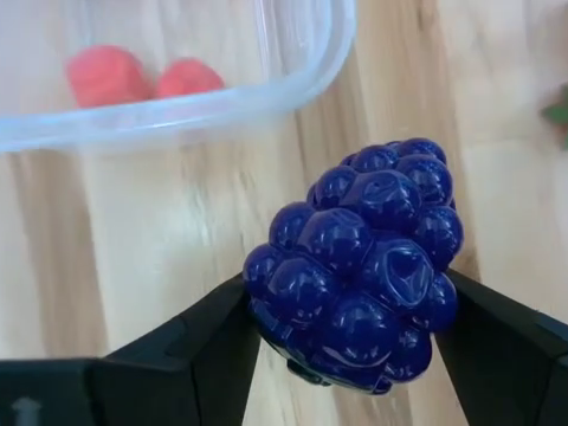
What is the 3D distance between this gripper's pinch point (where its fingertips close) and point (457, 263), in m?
0.095

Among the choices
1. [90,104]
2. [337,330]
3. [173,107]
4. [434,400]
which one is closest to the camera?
[337,330]

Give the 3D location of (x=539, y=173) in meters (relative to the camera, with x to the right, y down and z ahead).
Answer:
(0.125, -0.019, 0.179)

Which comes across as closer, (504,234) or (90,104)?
(90,104)

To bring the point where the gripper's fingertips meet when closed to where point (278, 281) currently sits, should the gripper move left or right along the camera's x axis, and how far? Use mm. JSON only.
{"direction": "left", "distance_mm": 18}

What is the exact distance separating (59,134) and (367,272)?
7.8cm

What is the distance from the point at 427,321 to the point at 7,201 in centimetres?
18.4

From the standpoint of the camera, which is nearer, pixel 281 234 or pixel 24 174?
pixel 281 234

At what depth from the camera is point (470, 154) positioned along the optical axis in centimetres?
17.9

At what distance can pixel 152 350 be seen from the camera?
0.062m

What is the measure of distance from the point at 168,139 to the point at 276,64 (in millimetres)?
60

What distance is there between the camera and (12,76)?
0.586 ft

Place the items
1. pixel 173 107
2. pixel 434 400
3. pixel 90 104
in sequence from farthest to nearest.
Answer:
pixel 434 400 → pixel 90 104 → pixel 173 107

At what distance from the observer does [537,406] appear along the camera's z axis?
0.058 meters

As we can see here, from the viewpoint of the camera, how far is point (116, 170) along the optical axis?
178 millimetres

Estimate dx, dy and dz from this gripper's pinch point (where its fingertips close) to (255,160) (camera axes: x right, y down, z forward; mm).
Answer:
(-30, -45, 70)

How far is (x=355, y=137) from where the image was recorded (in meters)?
0.179

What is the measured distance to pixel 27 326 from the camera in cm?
17.5

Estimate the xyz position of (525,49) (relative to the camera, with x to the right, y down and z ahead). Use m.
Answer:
(0.120, -0.081, 0.181)

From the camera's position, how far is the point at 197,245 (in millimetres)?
177

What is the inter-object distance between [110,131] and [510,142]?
0.574 feet

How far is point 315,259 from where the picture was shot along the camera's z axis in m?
0.077

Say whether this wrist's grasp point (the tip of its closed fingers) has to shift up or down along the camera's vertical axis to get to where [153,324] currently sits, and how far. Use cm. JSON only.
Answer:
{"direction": "down", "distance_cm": 3.0}

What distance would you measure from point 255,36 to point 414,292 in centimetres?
15.0

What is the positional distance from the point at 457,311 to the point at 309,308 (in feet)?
0.111

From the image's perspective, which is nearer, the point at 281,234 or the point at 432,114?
the point at 281,234

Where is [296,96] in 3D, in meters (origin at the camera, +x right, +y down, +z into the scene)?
(0.003, -0.029, 0.095)
